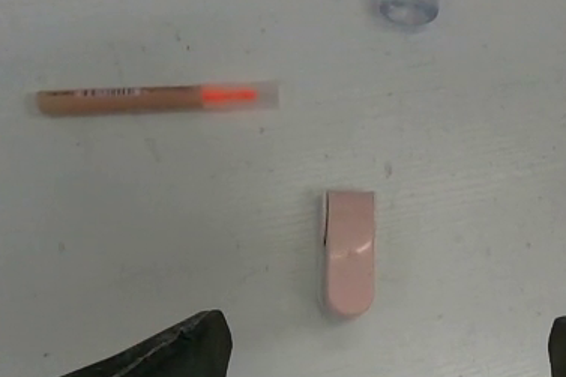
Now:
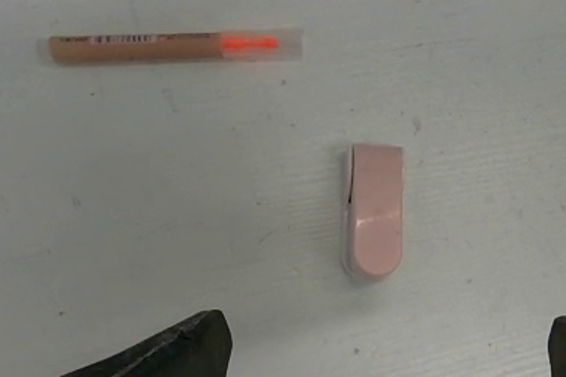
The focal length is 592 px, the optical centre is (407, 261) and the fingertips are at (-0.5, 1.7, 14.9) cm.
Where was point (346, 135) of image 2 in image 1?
[321, 180]
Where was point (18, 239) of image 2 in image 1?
[6, 283]
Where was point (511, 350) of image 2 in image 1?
out of view
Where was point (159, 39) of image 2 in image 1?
[143, 92]
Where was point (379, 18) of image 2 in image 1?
[351, 70]
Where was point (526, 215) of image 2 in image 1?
[493, 253]
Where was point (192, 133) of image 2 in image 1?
[174, 179]
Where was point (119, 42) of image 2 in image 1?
[104, 96]
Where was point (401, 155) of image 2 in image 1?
[373, 199]
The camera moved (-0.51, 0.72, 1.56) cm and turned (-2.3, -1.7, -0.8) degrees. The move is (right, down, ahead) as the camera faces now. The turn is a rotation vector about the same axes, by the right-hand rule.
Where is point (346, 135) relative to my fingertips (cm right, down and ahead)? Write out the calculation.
Match in image 1: (321, 180)
Lens distortion: small
Corrected for the turn = (321, 180) rotated by (2.3, 1.7, 0.8) degrees = (340, 155)
Parallax in y = 155 - 135 = 20 px
Pixels from centre = 155 - 261 = -106 px
Depth = (focal length * move down - pixels from centre * move ahead) / parallax = (592 * 0.72 - (-106) * 1.56) / 20 = (426.24 - (-165.36)) / 20 = 591.6 / 20 = 29.6 cm
Right of the camera = (x - centre x) * depth / focal length = (346 - 407) * 29.6 / 592 = -3.1 cm
Down from the camera = (y - centre y) * depth / focal length = (135 - 261) * 29.6 / 592 = -6.3 cm
Offset = (right, down, depth) - fingertips = (-3.1, -6.3, 29.6) - (-0.5, 1.7, 14.9) = (-2.6, -8.0, 14.7) cm
Is that point where the fingertips would close? no
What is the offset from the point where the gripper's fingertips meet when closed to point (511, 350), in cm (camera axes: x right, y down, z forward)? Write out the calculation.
Match in image 1: out of view, so can't triangulate
Depth by eye ~ 31.0 cm
Right of the camera = (x - centre x) * depth / focal length = (511 - 407) * 31.0 / 592 = 5.4 cm
Down from the camera = (y - centre y) * depth / focal length = (350 - 261) * 31.0 / 592 = 4.7 cm
Offset = (right, down, depth) - fingertips = (5.4, 4.7, 31.0) - (-0.5, 1.7, 14.9) = (5.9, 3.0, 16.1) cm
Is that point where the fingertips would close? no
